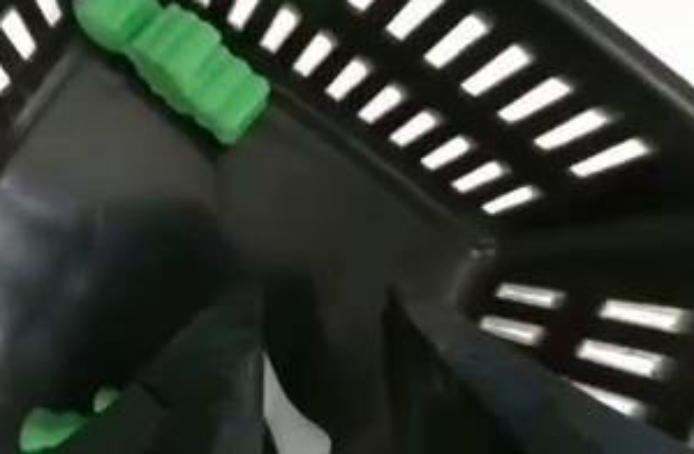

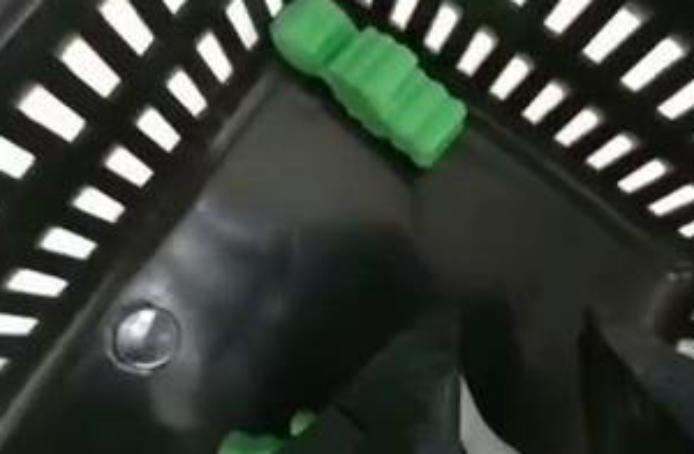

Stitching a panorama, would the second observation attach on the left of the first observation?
Yes
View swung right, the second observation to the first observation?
Yes
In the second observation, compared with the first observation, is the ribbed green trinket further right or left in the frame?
Right
